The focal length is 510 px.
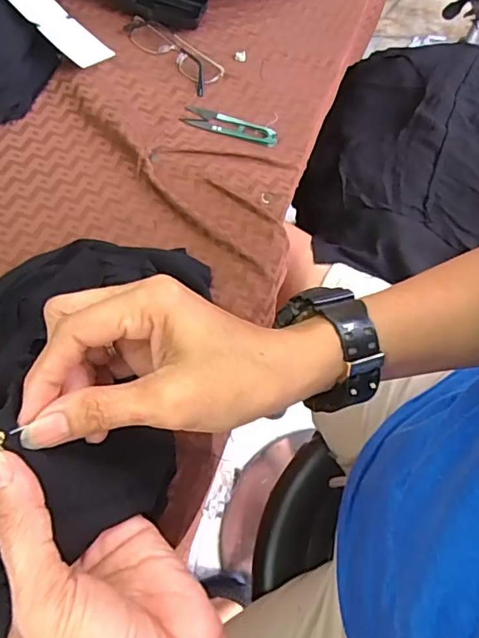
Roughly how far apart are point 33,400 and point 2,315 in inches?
7.59

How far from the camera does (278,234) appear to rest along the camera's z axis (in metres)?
0.470

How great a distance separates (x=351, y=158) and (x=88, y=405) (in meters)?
0.511

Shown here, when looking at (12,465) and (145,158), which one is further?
(145,158)

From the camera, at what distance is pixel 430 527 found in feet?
1.089

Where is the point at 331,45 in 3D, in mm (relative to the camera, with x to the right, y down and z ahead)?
(109, -324, 547)

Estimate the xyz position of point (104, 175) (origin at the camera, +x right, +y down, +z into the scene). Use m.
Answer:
(-0.130, -0.143, 0.481)

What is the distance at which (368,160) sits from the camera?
24.37 inches

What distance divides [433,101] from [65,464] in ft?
2.087

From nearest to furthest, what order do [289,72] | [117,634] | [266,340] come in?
1. [117,634]
2. [266,340]
3. [289,72]

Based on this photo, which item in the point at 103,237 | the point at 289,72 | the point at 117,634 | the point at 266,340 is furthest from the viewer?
the point at 289,72

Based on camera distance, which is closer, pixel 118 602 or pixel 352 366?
pixel 118 602

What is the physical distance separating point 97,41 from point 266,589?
23.07 inches

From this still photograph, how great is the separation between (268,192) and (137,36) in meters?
0.257

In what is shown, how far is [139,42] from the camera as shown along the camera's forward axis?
544 mm

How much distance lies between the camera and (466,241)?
575 millimetres

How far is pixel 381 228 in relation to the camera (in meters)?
0.584

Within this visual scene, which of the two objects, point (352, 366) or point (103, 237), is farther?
point (103, 237)

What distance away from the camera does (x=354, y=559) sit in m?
0.425

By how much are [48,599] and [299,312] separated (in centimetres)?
17.2

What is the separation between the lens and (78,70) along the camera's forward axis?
0.498 m

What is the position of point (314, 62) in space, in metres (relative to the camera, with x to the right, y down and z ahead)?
(0.087, -0.298, 0.539)

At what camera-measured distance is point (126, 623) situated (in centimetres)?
21.6
